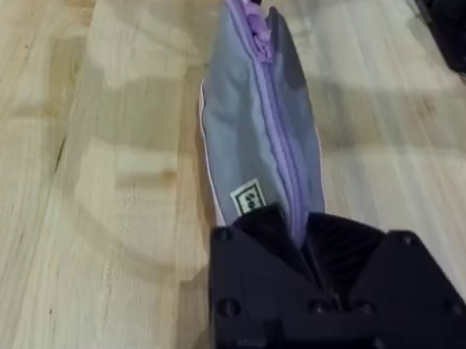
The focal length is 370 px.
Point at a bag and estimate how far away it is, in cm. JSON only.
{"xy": [260, 136], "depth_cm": 20.0}
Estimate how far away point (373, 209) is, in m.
0.295
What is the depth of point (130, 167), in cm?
28.7
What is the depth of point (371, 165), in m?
0.317
